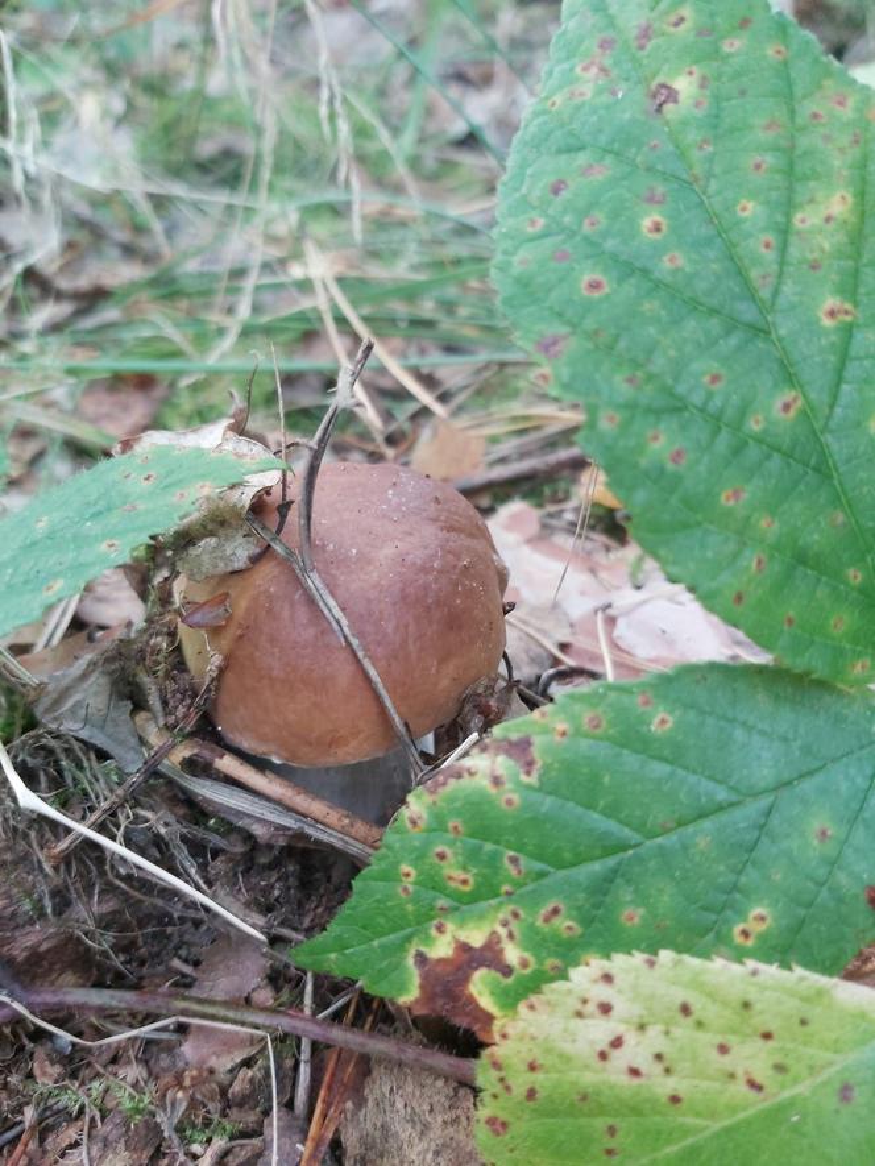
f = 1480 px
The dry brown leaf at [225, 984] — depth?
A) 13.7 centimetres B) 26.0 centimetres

B

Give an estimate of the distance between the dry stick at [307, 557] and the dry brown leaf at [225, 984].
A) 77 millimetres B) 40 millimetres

A

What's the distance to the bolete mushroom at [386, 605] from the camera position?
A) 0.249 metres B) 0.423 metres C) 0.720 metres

A

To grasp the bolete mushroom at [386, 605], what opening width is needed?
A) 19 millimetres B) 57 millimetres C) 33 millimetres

B

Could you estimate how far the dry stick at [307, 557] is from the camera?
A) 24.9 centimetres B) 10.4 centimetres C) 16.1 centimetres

A

